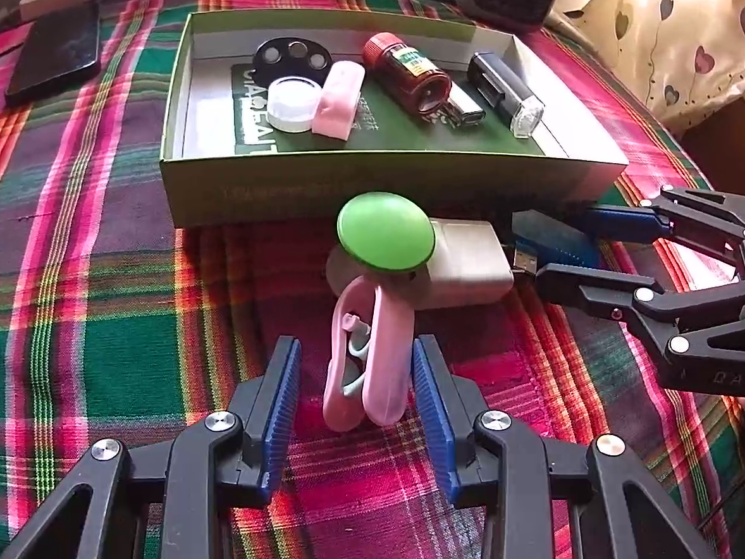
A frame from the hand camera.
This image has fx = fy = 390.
Is the green round lid too wide for the jaws at an opening of 5.4 cm?
no

Compared with the white charger block at (468, 266), is the black disc further right or left in the photo?
left

From the viewpoint of the camera, is the phone to the right or left of the red bottle?
left

The green round lid at (386, 231) needs to end up where the phone at (54, 57) is; how far left/right, up/down and forward/back should it go by the camera's axes? In cm, please. Count left and up and forward as positive.
(+22.8, +13.2, +6.9)

Image-space vertical direction needed to move the white charger block at (468, 266) onto the green box at (386, 182): up or down?
up

Answer right or left: where is the white cap at (295, 102) relative to the phone in the photo?
right

If the robot picked up the green round lid and set it down at the black disc, would the object move farther from the camera or closer to the camera?
farther

